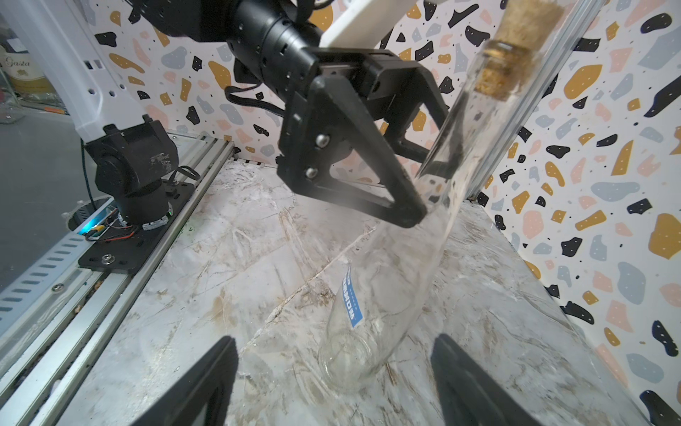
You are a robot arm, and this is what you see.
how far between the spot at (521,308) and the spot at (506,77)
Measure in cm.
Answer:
47.4 cm.
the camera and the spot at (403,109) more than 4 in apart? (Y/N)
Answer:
Y.
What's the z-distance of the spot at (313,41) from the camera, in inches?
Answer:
6.1 in.
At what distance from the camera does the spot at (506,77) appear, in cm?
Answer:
10.9 cm.
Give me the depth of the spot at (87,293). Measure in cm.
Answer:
29.7 cm.
